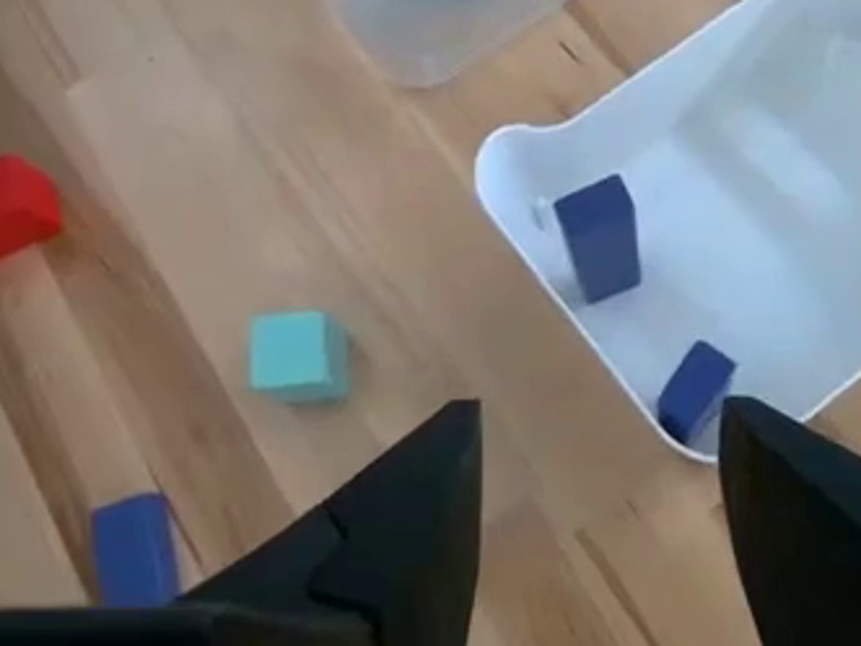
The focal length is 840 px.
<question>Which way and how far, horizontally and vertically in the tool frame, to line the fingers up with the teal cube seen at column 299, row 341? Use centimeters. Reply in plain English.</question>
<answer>Go 10.2 cm to the left and 7.9 cm down.</answer>
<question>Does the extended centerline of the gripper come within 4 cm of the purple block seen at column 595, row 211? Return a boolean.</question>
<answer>true</answer>
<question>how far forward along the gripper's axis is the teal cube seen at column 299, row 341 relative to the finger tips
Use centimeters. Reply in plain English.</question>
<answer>Something like 20.5 cm.</answer>
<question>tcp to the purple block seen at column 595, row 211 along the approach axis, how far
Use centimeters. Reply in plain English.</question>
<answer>Approximately 17.4 cm.</answer>
